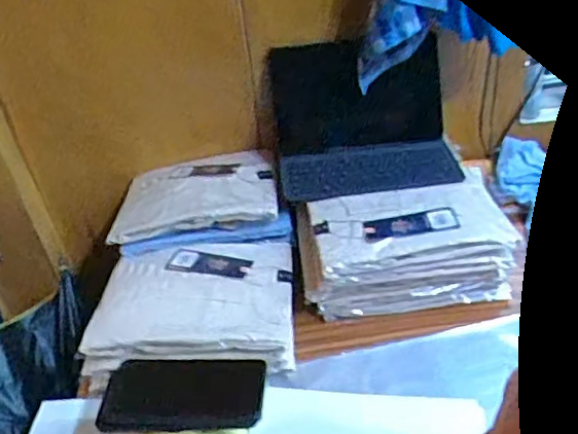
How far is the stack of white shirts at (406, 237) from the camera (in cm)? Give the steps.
Opposite edges: (319, 259), (522, 235)
Physical size ≈ 28.7 cm
Size in pixels = sqrt((522 - 319)^2 + (259 - 235)^2) = 204 px
Focal length ≈ 600 px
Distance from the camera = focal length * physical size / size in pixels = 600 * 28.7 / 204 = 84.4 cm
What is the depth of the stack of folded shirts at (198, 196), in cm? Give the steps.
Opposite edges: (106, 238), (288, 215)
Physical size ≈ 29.9 cm
Size in pixels = sqrt((288 - 106)^2 + (238 - 215)^2) = 183 px
Distance from the camera = focal length * physical size / size in pixels = 600 * 29.9 / 183 = 98.0 cm
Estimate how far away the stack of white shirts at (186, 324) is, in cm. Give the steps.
Opposite edges: (80, 343), (293, 320)
Physical size ≈ 29.1 cm
Size in pixels = sqrt((293 - 80)^2 + (343 - 320)^2) = 214 px
Distance from the camera = focal length * physical size / size in pixels = 600 * 29.1 / 214 = 81.6 cm
